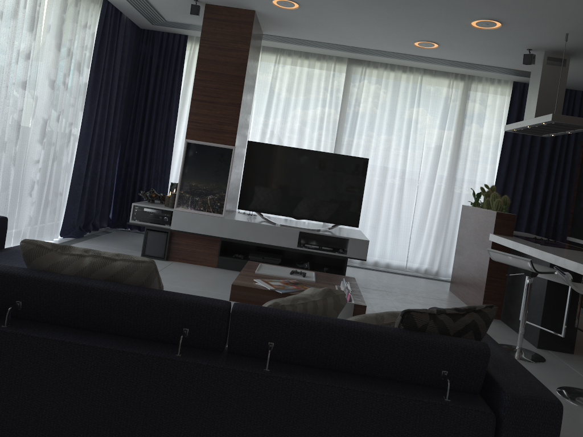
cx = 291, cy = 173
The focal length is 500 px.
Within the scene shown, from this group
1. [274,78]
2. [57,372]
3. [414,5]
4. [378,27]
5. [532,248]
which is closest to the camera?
[57,372]

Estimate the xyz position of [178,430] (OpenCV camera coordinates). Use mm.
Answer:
(-341, 775, 1516)

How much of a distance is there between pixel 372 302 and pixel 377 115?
8.85ft

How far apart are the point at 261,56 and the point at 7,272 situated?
5.17 metres

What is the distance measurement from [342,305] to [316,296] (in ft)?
0.40

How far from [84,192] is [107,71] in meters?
1.38

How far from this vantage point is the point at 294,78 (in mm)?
6405

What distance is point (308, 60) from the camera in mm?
6436

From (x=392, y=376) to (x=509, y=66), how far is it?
15.9ft

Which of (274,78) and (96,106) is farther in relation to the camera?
(274,78)

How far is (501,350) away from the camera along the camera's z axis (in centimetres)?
187

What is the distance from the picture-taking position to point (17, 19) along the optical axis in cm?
387

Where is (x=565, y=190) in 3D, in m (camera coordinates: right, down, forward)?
(3.37, 0.21, 6.18)

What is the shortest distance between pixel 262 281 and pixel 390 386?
5.30ft

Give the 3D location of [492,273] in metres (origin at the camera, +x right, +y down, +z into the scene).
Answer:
(1.82, 0.90, 4.55)

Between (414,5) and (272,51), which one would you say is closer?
(414,5)

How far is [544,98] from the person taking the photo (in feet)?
15.8

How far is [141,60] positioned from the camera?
20.9ft

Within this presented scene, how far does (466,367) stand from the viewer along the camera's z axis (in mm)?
1563

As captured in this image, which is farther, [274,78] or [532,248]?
[274,78]

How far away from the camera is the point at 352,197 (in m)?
5.03

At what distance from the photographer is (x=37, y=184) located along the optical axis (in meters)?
4.58

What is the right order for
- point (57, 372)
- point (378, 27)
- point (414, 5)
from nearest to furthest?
1. point (57, 372)
2. point (414, 5)
3. point (378, 27)
